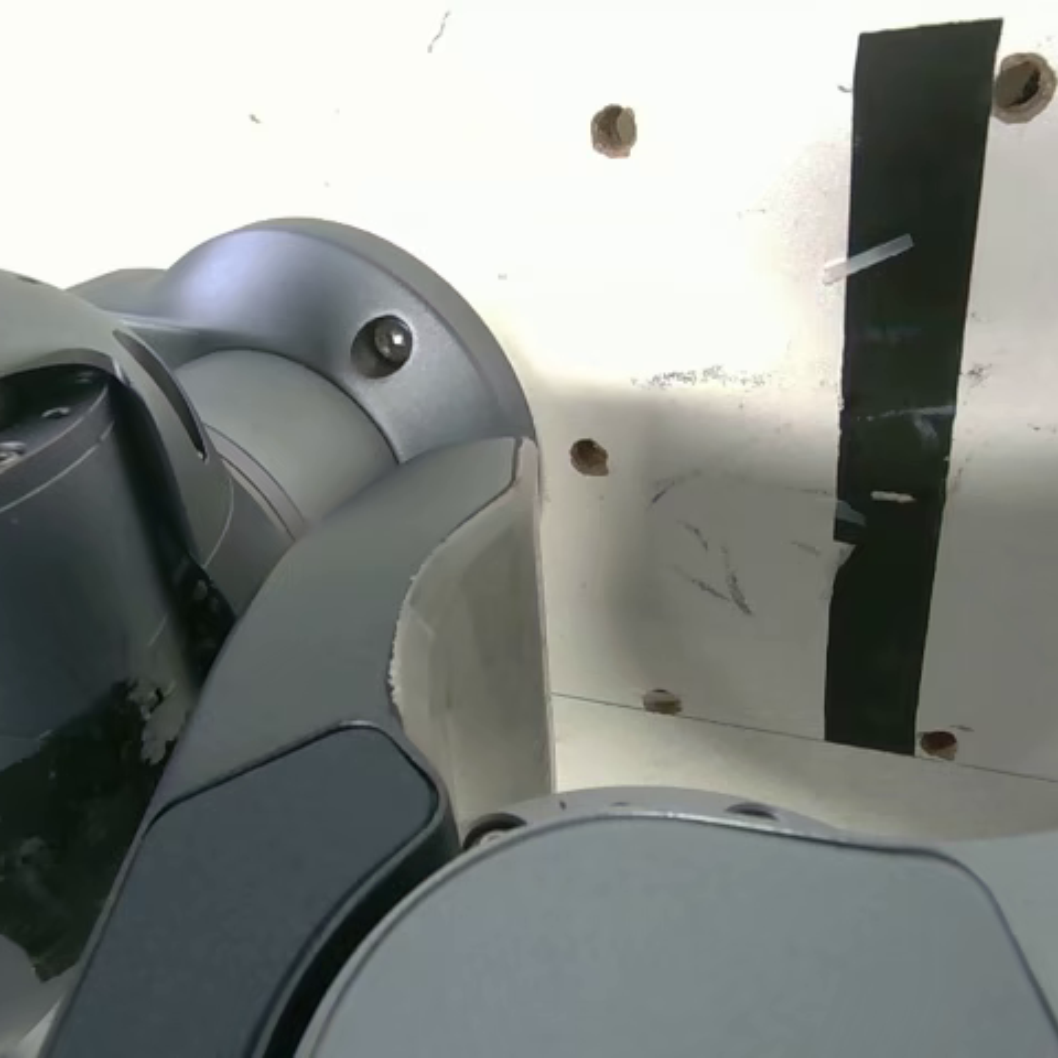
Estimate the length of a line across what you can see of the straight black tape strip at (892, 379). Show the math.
True size ≈ 2.0 cm
Edges: (844, 374), (955, 387)
Size in the image = √((955 - 844)² + (387 - 374)²) = 112 px
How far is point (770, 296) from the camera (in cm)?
15.9
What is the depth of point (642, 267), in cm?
16.5
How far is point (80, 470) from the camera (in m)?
0.110
